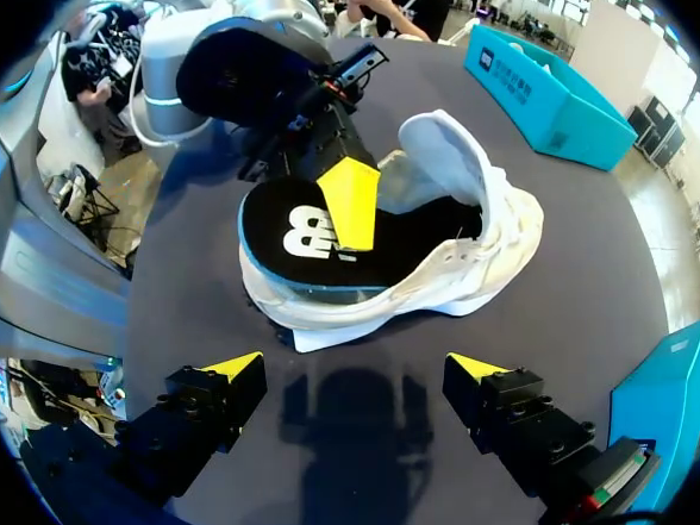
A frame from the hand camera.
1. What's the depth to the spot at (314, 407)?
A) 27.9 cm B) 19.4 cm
B
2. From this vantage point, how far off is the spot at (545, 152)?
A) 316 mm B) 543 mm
A
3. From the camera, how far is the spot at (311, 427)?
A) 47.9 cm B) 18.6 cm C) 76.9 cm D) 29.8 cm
B
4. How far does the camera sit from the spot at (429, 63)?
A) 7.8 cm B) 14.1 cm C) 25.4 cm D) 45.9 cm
D
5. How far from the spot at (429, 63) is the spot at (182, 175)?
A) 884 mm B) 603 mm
B
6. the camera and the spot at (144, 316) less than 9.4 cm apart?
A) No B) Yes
A
